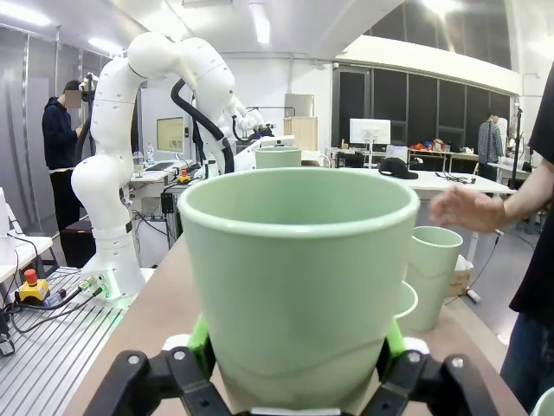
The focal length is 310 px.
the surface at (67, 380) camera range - 19 inches.
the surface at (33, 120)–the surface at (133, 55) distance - 139 inches.
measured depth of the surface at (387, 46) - 176 inches.
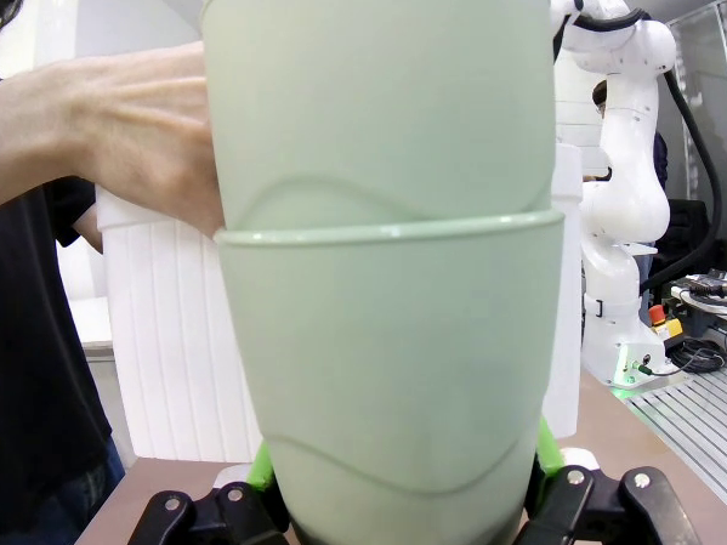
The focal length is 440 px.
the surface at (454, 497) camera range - 3 inches.
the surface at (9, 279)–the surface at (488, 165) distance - 22 inches.
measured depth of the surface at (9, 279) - 16 inches.
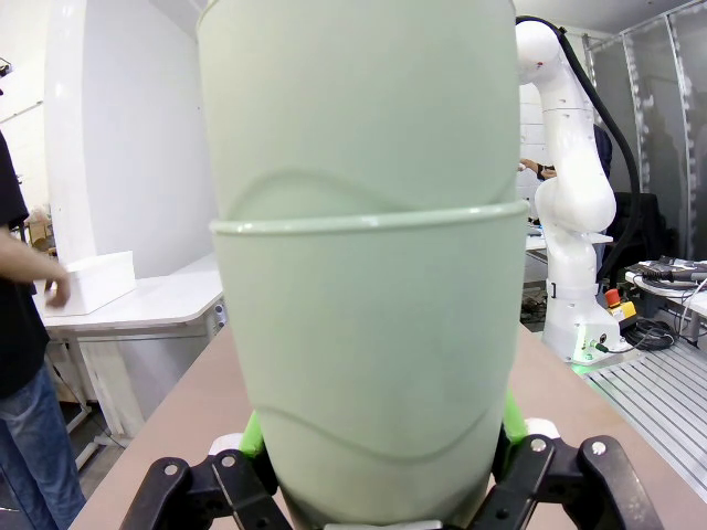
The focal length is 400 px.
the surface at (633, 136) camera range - 124 inches.
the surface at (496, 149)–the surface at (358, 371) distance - 2 inches.
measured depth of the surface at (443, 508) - 3 inches.
